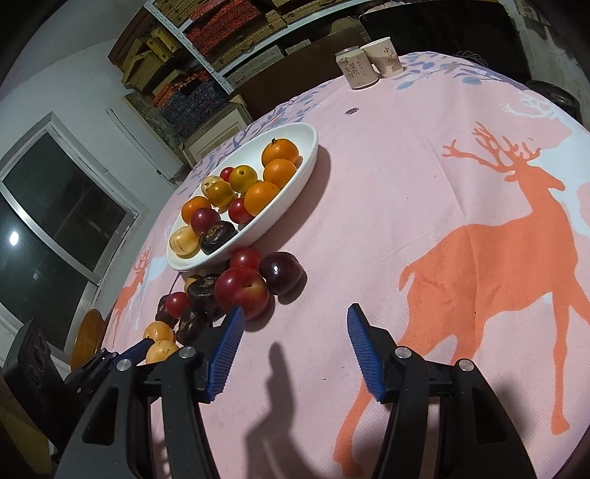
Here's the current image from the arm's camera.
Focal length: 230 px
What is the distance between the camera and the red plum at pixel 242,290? ~0.151 metres
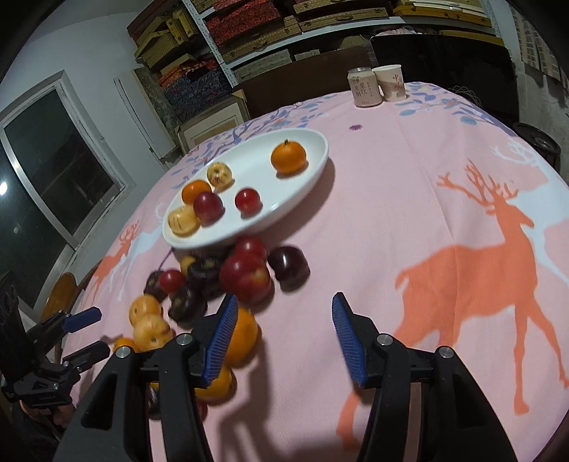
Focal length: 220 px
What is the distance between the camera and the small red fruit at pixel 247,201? ~0.234 metres
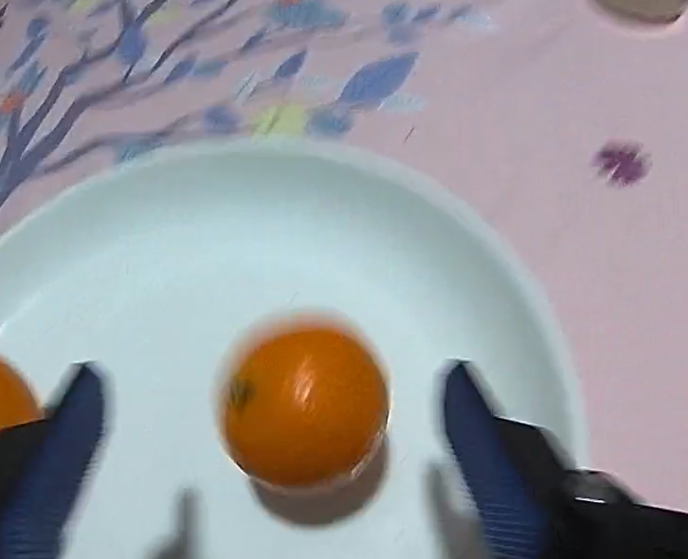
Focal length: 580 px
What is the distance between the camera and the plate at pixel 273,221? ~0.231 metres
